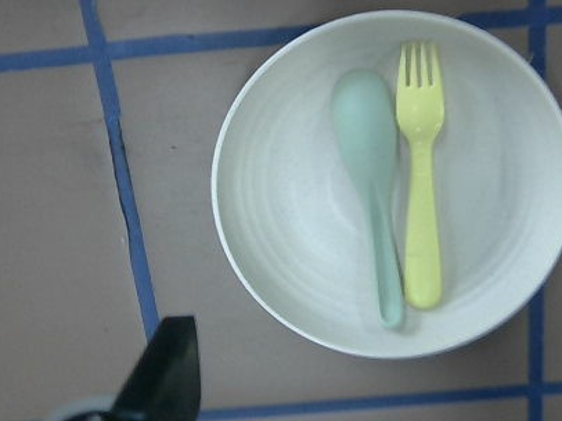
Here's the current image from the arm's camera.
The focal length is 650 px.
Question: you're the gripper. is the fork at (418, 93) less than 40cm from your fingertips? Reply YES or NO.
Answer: YES.

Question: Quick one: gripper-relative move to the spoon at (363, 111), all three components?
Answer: 0.6cm left, then 3.2cm up, then 20.1cm forward.

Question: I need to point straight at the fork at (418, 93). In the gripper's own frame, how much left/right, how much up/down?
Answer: 2.4cm right, then 4.2cm up.

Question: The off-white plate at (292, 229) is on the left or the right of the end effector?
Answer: Left.

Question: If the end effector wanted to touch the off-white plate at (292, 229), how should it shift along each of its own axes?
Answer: 4.7cm left, then 3.9cm down, then 21.6cm forward.

